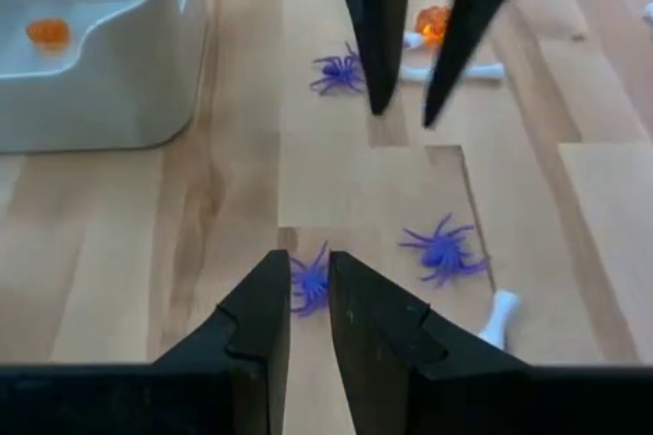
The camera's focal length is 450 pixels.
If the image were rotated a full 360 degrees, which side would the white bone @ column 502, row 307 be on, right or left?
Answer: right
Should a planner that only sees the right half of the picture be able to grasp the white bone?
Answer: yes
